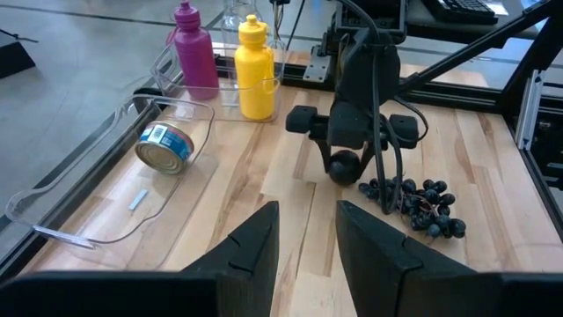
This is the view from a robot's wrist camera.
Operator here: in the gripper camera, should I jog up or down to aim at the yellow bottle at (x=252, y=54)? up
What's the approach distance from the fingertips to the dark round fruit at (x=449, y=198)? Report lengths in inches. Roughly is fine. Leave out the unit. 11
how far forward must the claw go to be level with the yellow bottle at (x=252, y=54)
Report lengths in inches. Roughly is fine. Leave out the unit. 17
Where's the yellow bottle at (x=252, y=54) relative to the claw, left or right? left
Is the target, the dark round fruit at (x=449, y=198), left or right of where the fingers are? right
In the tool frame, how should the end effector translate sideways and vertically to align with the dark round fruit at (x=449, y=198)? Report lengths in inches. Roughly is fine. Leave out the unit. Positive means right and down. 9, 5
